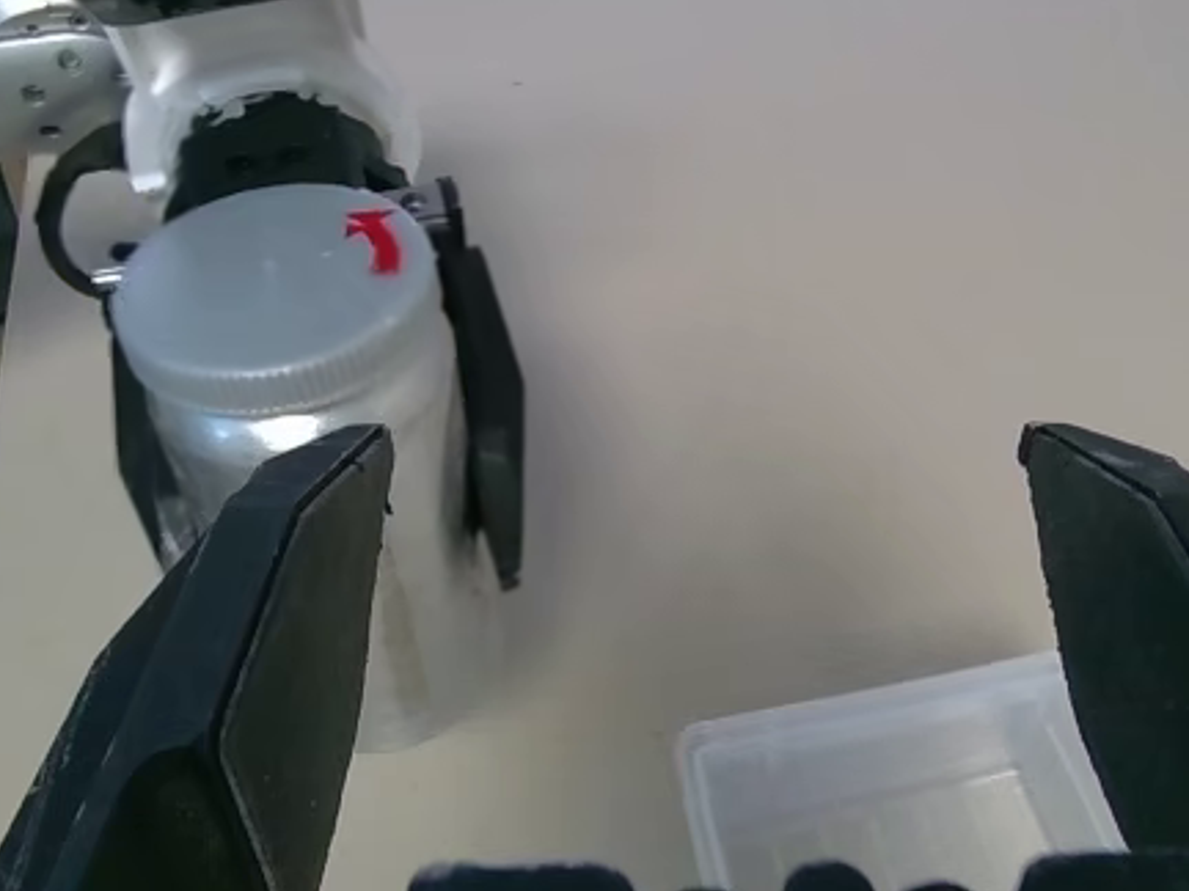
7 centimetres: is the round cap wider than that? Write 1 for yes and 0 for no.
0
Let me know the depth of the round cap. A rough figure will do.
17 centimetres.
